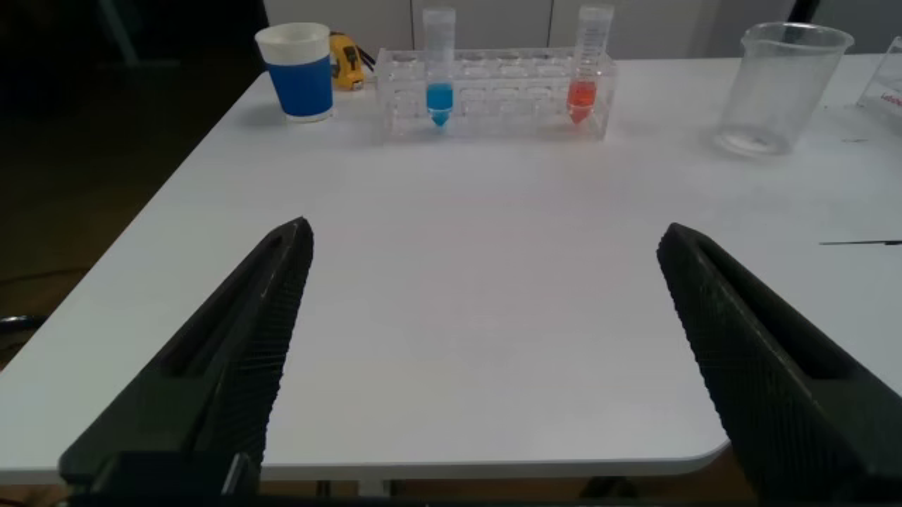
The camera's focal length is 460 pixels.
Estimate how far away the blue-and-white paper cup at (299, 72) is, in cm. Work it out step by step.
True span: about 6.4 cm
Edge pixels: (270, 73), (330, 71)
Span in the image = sqrt((330 - 270)^2 + (73 - 71)^2) = 60 px
Distance from the camera = focal length * true span / span in the image = 460 * 6.4 / 60 = 49.1 cm
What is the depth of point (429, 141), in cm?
48.0
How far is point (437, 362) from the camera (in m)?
0.270
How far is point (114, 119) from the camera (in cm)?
234.9
